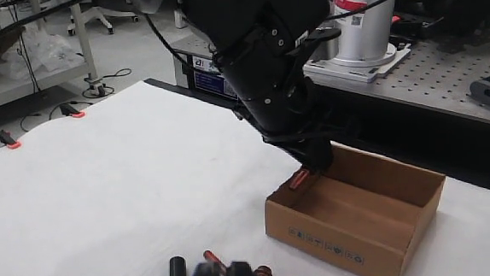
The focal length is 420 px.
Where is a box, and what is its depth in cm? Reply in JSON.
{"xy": [336, 241], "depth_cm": 42.7}
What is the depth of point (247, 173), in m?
0.601
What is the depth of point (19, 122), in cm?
257.1
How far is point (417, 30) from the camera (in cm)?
82.1
